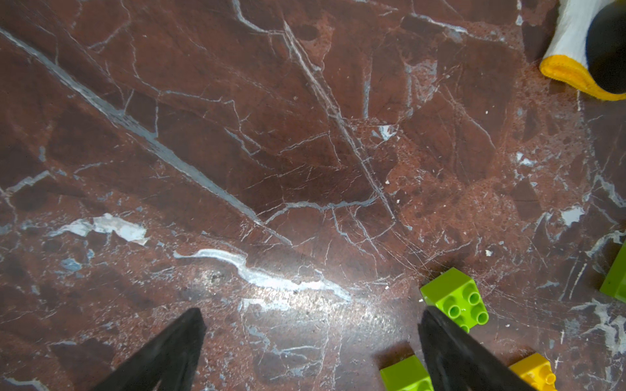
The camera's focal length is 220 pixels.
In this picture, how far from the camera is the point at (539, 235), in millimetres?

179 millimetres

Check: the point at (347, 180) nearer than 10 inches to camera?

yes

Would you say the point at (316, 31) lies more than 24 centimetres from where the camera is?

no

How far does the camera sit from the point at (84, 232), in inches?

5.4 inches

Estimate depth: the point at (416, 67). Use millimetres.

151 millimetres

